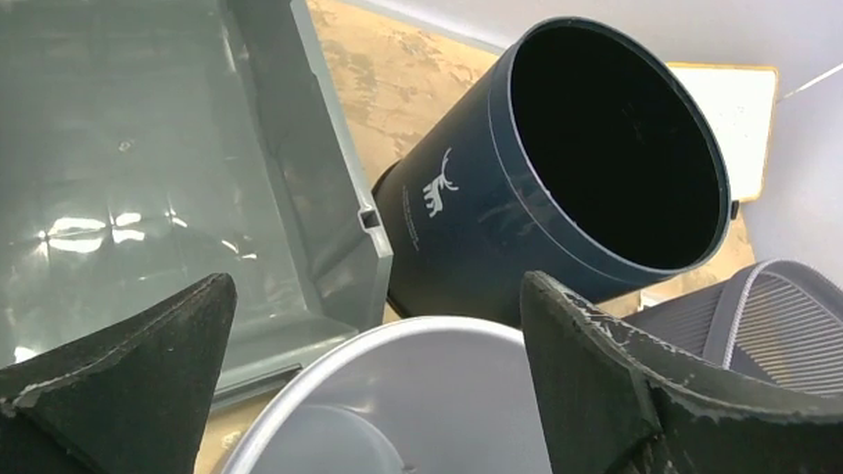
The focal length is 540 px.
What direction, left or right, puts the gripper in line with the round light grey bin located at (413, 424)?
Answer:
Right.
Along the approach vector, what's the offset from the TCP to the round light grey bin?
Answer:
77 millimetres.
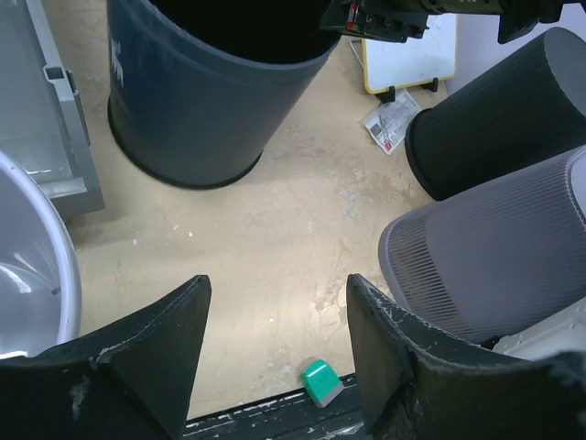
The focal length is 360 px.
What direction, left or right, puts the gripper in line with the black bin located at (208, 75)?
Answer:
Left.
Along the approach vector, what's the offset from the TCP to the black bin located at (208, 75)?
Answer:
228 millimetres.
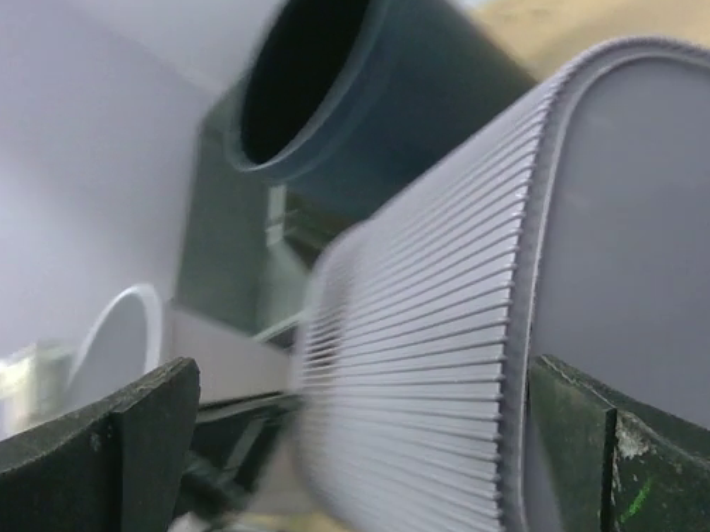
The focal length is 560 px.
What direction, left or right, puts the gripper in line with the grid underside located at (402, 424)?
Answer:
Right.
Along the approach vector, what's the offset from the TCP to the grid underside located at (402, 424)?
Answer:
25 millimetres.
